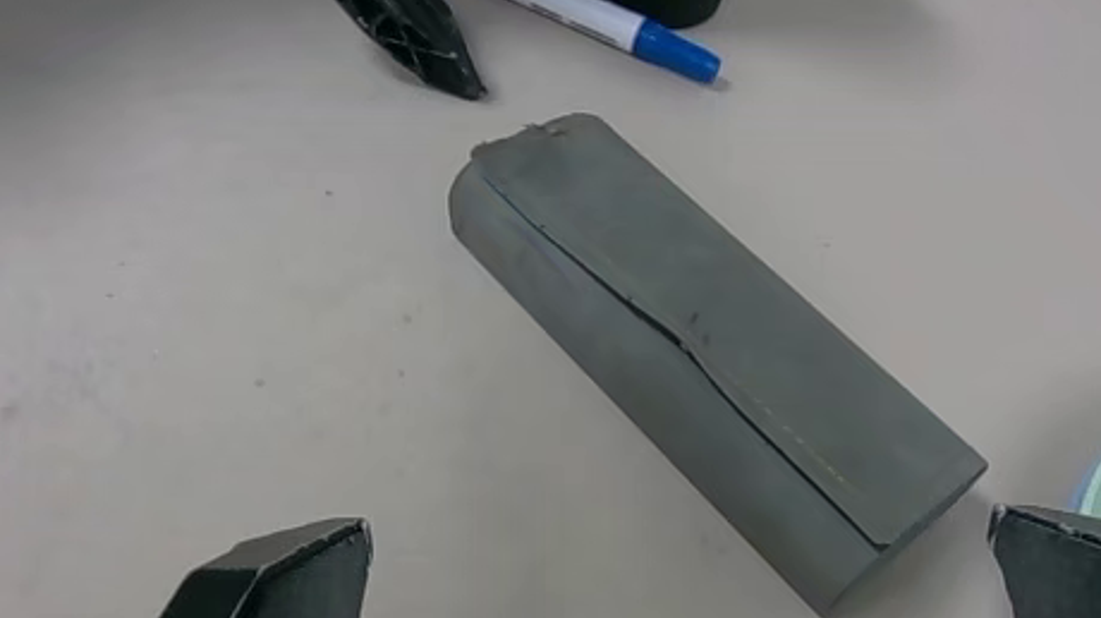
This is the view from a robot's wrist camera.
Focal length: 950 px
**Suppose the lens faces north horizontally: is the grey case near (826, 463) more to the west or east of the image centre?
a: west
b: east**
b

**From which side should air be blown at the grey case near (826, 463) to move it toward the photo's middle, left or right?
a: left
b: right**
b

